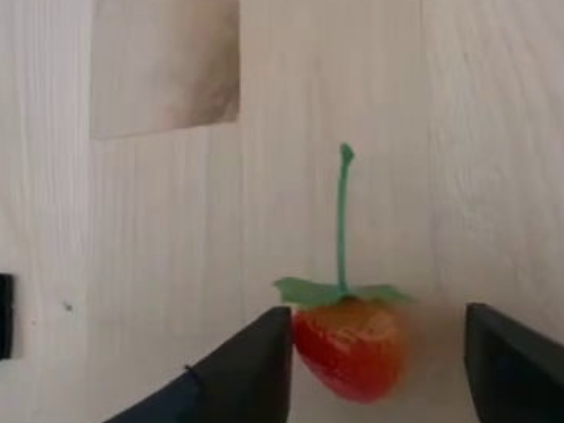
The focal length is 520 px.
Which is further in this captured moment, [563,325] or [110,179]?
[110,179]

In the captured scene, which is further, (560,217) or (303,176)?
(303,176)

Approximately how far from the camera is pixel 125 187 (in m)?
0.145

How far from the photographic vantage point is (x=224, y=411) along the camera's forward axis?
0.062 meters

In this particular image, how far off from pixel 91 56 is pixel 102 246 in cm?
5.6

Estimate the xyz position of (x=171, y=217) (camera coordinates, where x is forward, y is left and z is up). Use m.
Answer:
(0.139, 0.029, -0.002)

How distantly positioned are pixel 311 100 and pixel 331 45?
0.015 m

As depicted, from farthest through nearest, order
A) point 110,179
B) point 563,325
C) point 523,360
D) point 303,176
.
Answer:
1. point 110,179
2. point 303,176
3. point 563,325
4. point 523,360

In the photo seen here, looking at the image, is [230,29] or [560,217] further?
[230,29]

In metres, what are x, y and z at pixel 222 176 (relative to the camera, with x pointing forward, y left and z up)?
(0.134, 0.015, 0.009)

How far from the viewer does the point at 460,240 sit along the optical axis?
110 millimetres

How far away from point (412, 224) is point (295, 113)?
4.1 cm

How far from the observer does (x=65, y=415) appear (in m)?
0.143

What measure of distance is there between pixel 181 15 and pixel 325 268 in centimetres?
8.1

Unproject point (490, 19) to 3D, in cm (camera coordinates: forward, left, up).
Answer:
(11.4, -4.7, 4.3)

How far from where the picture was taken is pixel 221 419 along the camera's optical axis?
0.199ft

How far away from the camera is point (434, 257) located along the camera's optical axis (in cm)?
11.2

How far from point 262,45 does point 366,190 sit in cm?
4.8

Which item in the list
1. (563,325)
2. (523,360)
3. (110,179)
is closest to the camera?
(523,360)

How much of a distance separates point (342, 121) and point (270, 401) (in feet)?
0.229

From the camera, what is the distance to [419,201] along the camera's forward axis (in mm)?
115

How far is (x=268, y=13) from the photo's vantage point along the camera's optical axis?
5.35 inches

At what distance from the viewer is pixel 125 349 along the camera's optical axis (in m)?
0.139
